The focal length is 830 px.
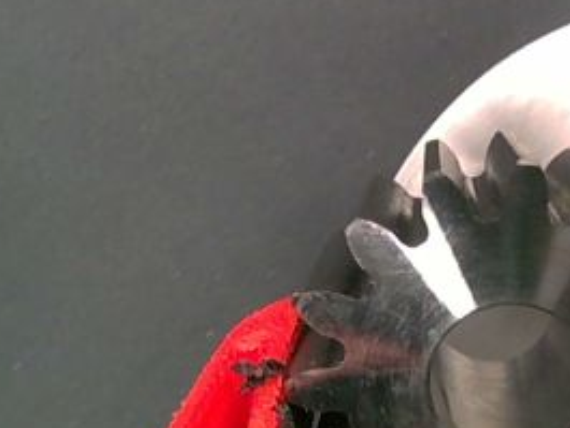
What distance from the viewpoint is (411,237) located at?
7.9 cm

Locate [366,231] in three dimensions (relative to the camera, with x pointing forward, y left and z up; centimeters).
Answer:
(8.0, -0.8, -0.2)

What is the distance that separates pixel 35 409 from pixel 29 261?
34 mm

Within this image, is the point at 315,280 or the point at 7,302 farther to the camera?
the point at 7,302

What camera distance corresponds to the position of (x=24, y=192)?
0.189 metres

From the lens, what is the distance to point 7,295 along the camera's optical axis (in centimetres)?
19.6

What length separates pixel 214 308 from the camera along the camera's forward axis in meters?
0.185

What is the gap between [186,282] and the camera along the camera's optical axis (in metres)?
0.185

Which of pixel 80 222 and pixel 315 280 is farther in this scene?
pixel 80 222

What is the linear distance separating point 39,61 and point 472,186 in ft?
0.411

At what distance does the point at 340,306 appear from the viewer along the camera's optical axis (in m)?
0.080

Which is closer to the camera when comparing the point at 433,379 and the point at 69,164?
the point at 433,379

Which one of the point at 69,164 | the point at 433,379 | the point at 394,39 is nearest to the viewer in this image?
the point at 433,379

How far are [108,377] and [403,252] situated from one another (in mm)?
131

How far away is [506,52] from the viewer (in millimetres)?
157

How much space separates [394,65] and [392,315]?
94 millimetres

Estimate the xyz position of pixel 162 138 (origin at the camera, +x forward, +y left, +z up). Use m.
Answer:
(0.178, 0.025, 0.016)

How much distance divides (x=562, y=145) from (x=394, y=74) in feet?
0.119

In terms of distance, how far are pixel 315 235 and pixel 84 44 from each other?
0.062m

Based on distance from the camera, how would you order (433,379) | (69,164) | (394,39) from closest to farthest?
(433,379) → (394,39) → (69,164)

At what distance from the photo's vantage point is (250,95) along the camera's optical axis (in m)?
0.172

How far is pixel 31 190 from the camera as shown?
18.9cm

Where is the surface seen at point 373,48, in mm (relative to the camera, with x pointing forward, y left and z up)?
(163, -18, 33)
